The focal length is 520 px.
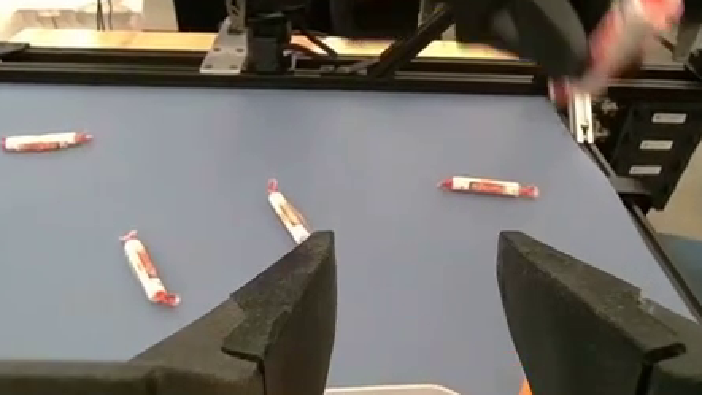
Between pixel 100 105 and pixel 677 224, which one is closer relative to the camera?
pixel 100 105

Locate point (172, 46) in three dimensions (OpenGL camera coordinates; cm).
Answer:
(-24.9, 21.2, -72.0)

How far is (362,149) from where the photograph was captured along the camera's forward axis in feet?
1.781

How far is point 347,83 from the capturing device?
0.644 metres

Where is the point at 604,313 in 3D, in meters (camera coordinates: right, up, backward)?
(0.034, -0.016, -0.069)

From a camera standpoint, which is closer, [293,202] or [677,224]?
[293,202]

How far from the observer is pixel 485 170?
1.705ft

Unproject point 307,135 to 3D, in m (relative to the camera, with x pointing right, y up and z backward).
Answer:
(-0.047, 0.068, -0.563)

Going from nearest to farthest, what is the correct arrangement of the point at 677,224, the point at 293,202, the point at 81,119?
the point at 293,202, the point at 81,119, the point at 677,224

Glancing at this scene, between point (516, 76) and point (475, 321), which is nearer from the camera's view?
point (475, 321)

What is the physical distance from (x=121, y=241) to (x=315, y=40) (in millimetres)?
370

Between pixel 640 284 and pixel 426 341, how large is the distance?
7.35 inches

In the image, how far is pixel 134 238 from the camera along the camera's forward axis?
42.2 cm

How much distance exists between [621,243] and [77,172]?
0.505 m

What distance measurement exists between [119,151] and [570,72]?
47.4 centimetres

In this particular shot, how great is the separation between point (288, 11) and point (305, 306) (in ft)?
1.958

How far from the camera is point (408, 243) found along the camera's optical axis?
433 millimetres

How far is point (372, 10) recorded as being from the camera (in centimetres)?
23.3

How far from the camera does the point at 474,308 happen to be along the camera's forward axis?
1.251 feet

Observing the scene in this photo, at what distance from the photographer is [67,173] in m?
0.497

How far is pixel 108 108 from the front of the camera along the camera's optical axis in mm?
597

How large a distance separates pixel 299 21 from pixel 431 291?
0.397 m

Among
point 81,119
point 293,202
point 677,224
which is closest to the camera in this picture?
point 293,202
